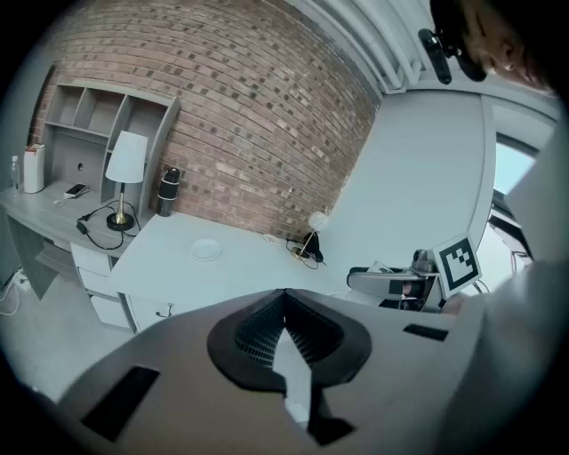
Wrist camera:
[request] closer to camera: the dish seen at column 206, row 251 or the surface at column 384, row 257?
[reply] dish seen at column 206, row 251
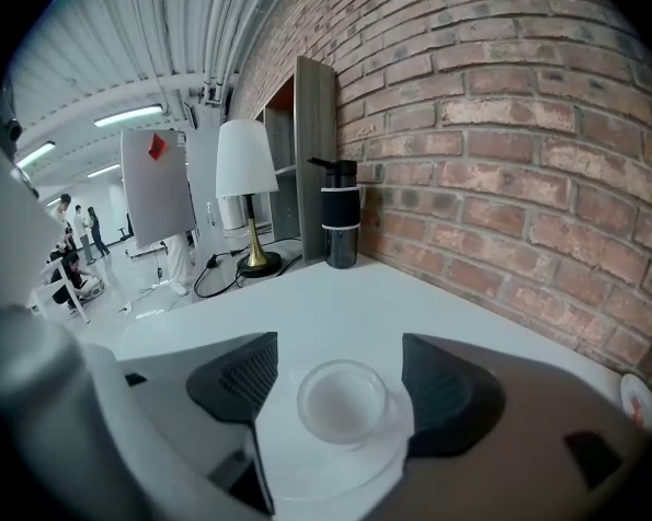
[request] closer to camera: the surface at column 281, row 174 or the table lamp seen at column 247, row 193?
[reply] table lamp seen at column 247, row 193
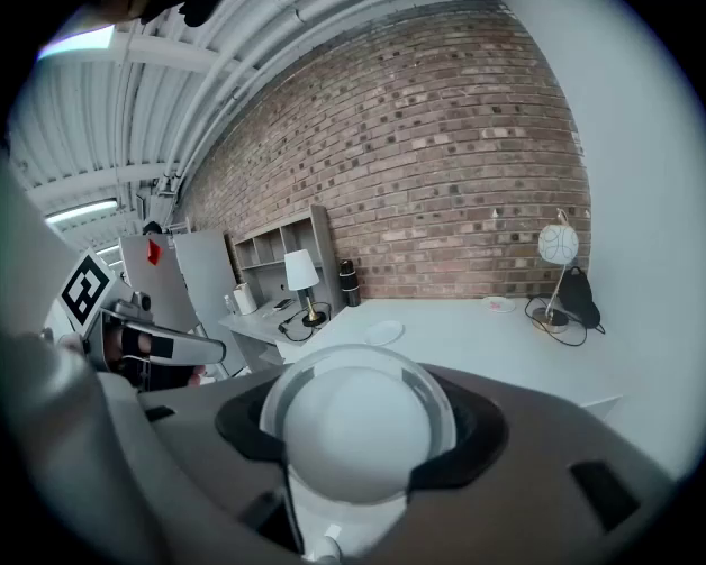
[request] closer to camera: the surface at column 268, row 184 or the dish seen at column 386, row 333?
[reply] dish seen at column 386, row 333
